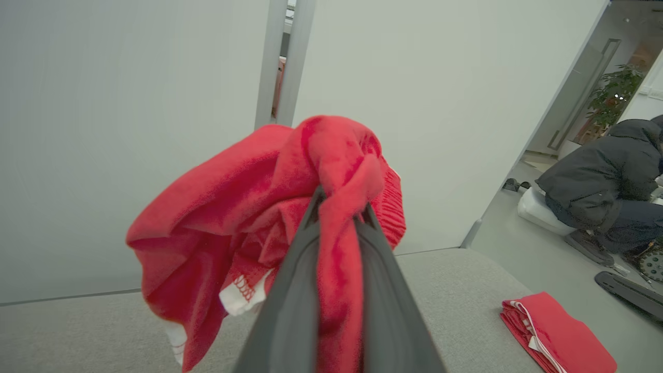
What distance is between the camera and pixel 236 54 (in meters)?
0.47

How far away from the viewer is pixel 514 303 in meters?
0.44

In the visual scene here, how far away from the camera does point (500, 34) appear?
2.182 ft

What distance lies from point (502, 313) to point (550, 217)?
165.2 cm

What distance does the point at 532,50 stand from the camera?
736 millimetres

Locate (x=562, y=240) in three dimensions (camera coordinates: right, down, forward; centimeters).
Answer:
(156.2, 42.1, 163.8)

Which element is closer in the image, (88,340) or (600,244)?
(88,340)

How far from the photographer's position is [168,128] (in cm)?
48.3

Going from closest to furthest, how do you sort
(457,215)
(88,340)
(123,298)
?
(88,340), (123,298), (457,215)

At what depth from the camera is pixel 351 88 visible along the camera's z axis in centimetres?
58.5

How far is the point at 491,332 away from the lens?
16.60 inches

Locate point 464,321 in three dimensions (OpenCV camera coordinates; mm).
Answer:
(232, 249, 429)

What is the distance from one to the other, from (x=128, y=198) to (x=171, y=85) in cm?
25.6

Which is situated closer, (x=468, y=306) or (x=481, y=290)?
(x=468, y=306)

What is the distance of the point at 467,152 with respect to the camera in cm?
85.3

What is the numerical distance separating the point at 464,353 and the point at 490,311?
140 mm

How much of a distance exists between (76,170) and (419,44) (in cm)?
76.6
